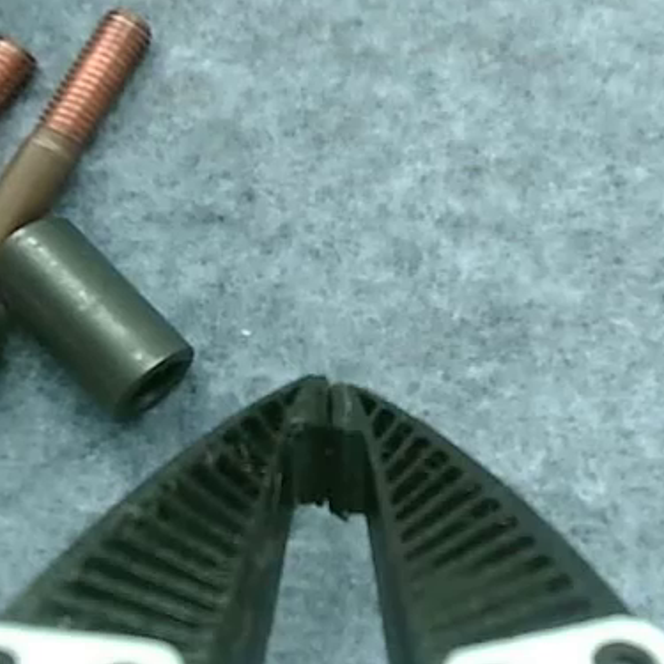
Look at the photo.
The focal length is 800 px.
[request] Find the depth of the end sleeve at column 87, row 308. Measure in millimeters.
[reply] 133 millimeters.
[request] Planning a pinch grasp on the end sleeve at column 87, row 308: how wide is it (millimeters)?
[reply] 17 millimeters.
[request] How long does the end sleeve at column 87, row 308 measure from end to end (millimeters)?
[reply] 38 millimeters.
